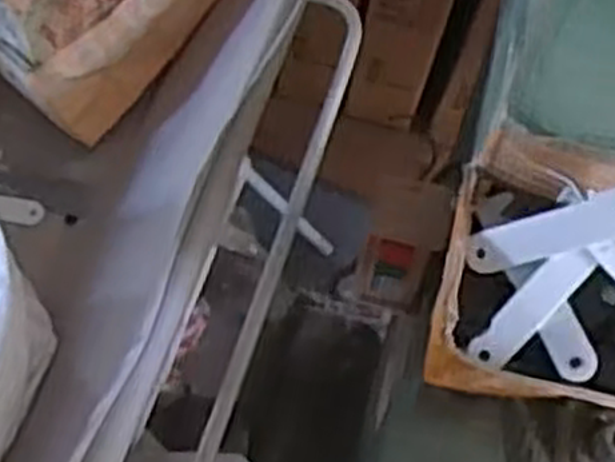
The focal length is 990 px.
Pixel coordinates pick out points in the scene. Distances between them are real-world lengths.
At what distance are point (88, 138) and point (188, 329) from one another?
678mm

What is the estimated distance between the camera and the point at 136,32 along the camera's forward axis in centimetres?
68.7

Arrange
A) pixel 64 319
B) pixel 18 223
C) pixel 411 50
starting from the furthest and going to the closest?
pixel 411 50, pixel 18 223, pixel 64 319

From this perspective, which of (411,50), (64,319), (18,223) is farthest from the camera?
(411,50)

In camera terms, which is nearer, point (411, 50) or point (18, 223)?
point (18, 223)

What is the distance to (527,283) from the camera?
45.9 centimetres

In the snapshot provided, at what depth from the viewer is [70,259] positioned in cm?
70.9

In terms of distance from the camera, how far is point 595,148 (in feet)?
1.46

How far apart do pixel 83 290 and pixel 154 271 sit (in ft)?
0.39

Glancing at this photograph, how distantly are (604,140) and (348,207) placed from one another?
1066 millimetres

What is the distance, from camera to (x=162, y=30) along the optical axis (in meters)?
0.71

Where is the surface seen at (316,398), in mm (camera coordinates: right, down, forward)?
(12, 224, 1369)

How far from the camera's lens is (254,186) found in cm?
136.5

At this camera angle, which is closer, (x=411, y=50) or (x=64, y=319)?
(x=64, y=319)

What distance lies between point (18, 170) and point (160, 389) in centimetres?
60.0

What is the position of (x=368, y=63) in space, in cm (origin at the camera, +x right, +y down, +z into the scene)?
(9.3, -25.2, 147.3)

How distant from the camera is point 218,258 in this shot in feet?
4.47

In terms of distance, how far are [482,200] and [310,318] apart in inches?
36.24

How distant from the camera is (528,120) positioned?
449 millimetres

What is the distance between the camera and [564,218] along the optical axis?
0.46 meters

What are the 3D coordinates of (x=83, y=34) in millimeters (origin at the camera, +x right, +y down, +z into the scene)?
(-153, -134, 663)

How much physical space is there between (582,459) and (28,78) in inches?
17.21
